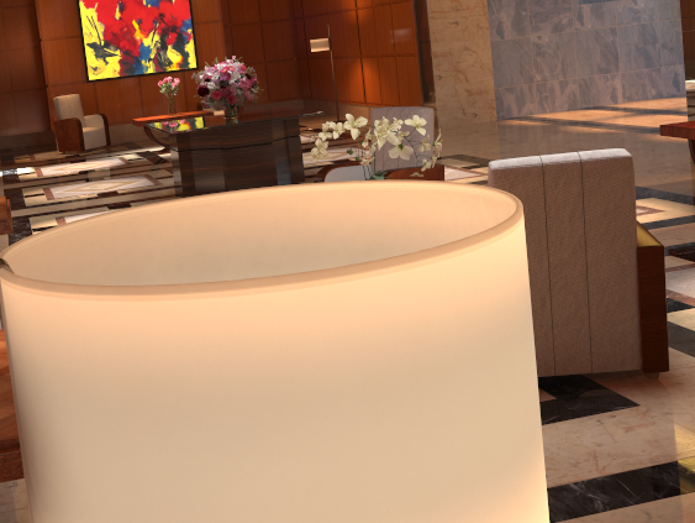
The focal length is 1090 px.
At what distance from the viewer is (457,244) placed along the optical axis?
1.72 ft

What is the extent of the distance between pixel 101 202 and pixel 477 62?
21.4 ft

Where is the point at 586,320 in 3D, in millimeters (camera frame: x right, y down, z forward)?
(951, 230, 4533)

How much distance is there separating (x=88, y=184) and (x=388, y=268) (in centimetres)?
1317

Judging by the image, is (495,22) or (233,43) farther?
(233,43)

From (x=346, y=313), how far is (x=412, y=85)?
1598 centimetres

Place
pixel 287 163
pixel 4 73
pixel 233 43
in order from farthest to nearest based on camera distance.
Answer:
pixel 233 43 > pixel 4 73 > pixel 287 163

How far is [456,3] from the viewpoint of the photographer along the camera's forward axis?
15476 mm

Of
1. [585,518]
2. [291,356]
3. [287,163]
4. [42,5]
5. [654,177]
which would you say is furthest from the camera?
[42,5]

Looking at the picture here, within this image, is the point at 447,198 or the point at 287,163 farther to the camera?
the point at 287,163

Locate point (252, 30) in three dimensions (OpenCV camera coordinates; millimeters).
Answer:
(-1887, -4613, 21540)

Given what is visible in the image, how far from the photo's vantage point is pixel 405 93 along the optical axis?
54.3 feet

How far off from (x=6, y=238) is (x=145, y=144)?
865cm

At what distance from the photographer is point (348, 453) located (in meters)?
0.51

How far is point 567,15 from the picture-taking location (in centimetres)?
1620

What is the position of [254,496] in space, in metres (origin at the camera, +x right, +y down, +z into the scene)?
(-0.04, 0.11, 0.51)

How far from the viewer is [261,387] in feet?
1.63

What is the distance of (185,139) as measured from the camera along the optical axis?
11.1 meters

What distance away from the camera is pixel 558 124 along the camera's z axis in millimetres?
14639

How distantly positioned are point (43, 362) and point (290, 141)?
1099 cm

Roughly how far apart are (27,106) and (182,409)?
2103 cm

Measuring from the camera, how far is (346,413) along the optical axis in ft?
1.66

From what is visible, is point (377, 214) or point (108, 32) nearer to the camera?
point (377, 214)
